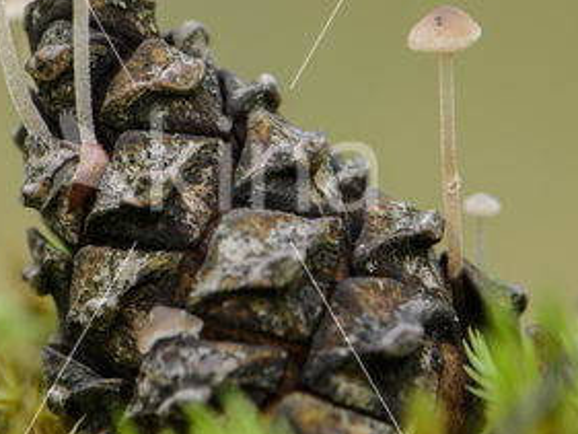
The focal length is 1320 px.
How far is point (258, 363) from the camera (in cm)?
10.7
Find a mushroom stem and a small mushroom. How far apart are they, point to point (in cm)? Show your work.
Mushroom stem: at (5, 25), depth ≈ 12.7 cm
Small mushroom: at (447, 46), depth ≈ 12.4 cm
Difference across the image ≈ 4.2 cm
Depth difference = 12.7 - 12.4 = 0.3 cm
Straight-line distance = sqrt(difference across the image^2 + depth difference^2) = sqrt(4.2^2 + 0.3^2) = 4.2 cm
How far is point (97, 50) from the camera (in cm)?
12.6
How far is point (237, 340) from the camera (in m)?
0.110
